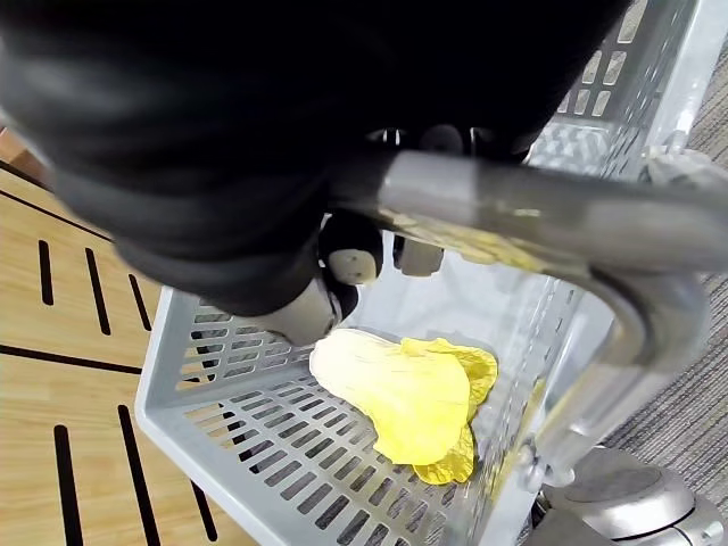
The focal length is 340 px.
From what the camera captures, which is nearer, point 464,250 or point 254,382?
point 464,250

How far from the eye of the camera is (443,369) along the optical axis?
0.298 m

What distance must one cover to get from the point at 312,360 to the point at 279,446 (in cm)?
9.7

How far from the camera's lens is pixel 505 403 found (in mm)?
307

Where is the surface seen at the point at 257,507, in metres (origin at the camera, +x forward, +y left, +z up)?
(0.218, 0.062, -0.142)

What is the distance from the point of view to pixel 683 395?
57.7 cm

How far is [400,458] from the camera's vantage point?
276 millimetres

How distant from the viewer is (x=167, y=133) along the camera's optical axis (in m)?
0.045

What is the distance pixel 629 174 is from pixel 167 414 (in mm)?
321

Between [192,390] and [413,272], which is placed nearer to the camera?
[413,272]

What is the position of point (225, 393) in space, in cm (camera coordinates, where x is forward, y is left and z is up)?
(30.6, 11.6, -9.7)

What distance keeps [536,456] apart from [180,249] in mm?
132

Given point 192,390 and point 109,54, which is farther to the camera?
point 192,390

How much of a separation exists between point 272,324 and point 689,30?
173 mm

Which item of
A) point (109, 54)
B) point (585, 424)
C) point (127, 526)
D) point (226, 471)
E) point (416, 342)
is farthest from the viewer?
point (127, 526)

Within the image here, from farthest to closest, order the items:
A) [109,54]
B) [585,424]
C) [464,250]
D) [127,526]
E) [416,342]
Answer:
[127,526], [416,342], [585,424], [464,250], [109,54]

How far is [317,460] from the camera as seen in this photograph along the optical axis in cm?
26.7

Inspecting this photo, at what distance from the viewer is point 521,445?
0.456 ft

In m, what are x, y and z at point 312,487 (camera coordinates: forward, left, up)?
(0.244, 0.031, -0.144)

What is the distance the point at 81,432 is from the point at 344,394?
1.451 ft

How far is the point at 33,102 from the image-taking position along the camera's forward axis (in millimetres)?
43

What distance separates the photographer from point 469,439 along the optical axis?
286mm

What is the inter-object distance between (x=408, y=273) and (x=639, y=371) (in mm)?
62
